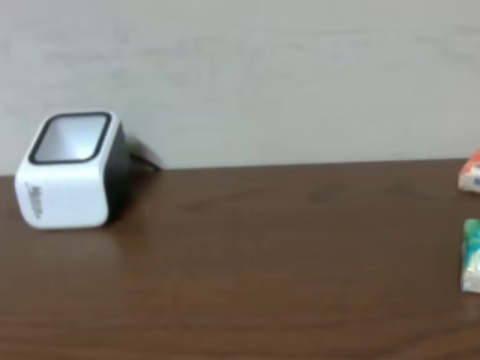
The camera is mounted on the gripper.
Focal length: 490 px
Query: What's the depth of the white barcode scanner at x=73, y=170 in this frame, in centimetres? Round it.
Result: Approximately 47 centimetres.
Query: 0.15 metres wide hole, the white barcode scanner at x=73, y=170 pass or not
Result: Yes.
